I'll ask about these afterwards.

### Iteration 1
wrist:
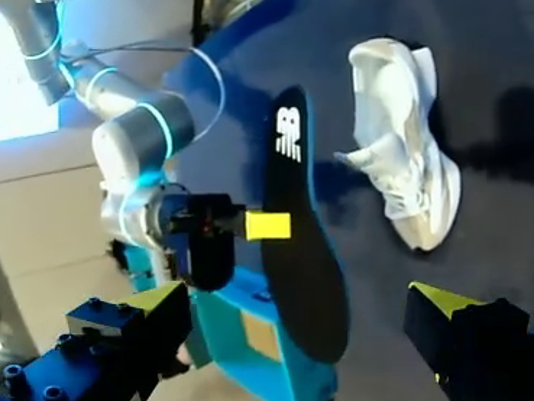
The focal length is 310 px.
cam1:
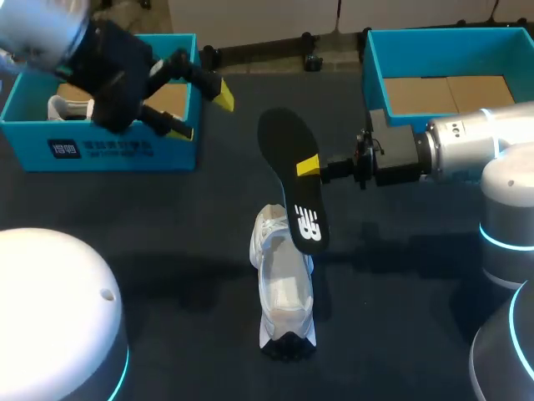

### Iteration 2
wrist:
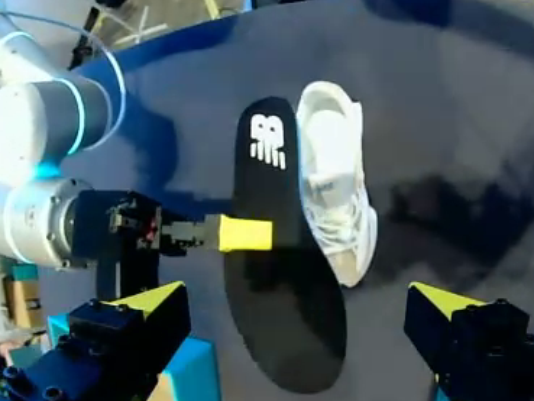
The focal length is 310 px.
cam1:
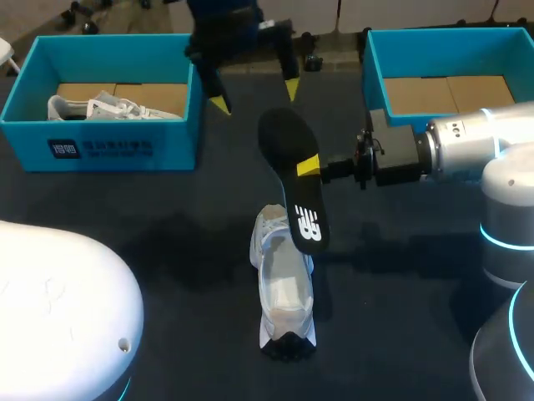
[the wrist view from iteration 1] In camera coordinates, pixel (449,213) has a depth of 35 centimetres.
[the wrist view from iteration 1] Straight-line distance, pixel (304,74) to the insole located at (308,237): 39 centimetres.
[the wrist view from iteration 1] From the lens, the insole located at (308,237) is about 25 centimetres away.
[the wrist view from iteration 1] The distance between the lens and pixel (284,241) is 28 centimetres.
